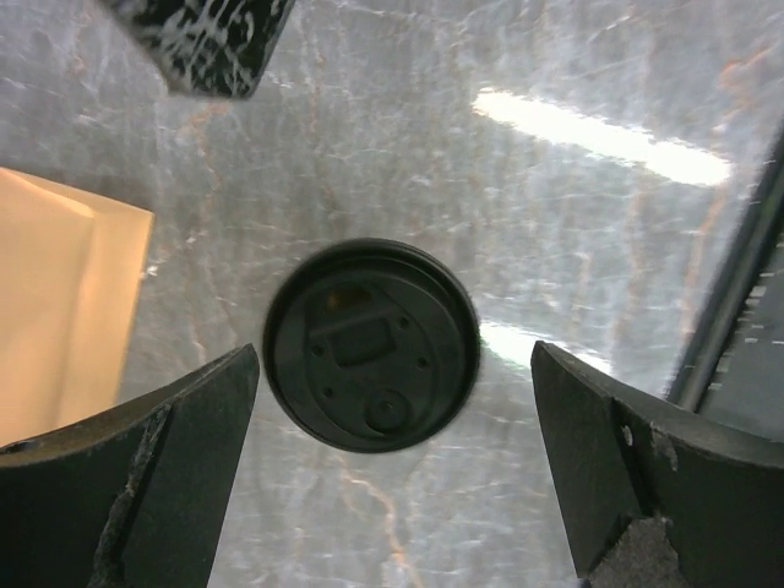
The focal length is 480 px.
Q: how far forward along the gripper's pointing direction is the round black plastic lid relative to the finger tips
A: 2.0 cm
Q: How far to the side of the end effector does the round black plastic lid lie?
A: left 0.9 cm
